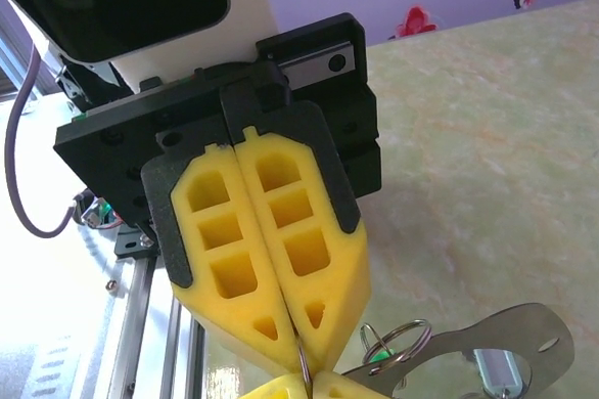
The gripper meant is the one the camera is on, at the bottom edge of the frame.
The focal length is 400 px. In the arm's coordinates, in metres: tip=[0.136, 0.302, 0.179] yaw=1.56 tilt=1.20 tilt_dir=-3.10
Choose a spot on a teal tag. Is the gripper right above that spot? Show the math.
Teal tag: at (500, 372)
Going straight down, the gripper lands at: (310, 394)
Error right in the picture ~ 0.095 m
Error up in the picture ~ 0.065 m
Picture right, in the arm's axes = (cos(yaw), sin(yaw)) = (cos(1.56), sin(1.56)) = (0.011, 1.000)
Picture up, in the arm's axes = (-sin(yaw), cos(yaw)) = (-1.000, 0.011)
Move = error right * picture right + error up * picture up = 0.095 * (0.011, 1.000) + 0.065 * (-1.000, 0.011) = (-0.064, 0.096) m
New position = tip + move = (0.136, 0.302) + (-0.064, 0.096) = (0.072, 0.398) m
Length of the move = sqrt((-0.064)**2 + 0.096**2) = 0.115 m
Lined up (within 0.02 m)? 0.115 >= 0.02, so no
